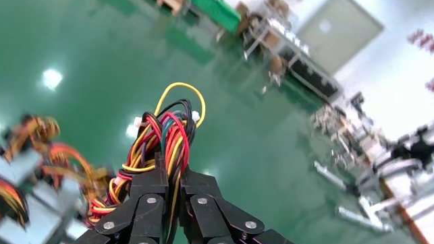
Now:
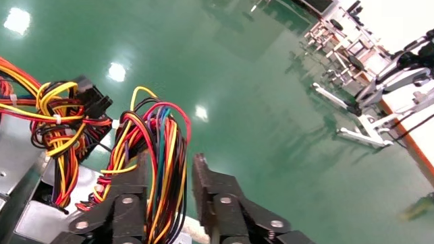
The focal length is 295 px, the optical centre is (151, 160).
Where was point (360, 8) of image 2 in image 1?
[362, 98]
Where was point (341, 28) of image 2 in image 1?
[344, 115]
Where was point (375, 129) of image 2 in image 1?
[376, 213]
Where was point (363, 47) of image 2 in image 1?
[366, 134]
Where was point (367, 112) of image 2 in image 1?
[368, 196]
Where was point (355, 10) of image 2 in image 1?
[357, 100]
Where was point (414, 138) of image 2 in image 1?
[419, 227]
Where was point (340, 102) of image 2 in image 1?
[339, 184]
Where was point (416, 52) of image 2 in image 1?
[408, 145]
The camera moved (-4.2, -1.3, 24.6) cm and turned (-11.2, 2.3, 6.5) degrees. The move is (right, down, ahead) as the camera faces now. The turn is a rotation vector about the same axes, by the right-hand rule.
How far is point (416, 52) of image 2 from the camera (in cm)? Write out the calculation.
Match in image 1: (408, 145)
Lens distortion: too large to triangulate
Depth by eye ≈ 309.5 cm
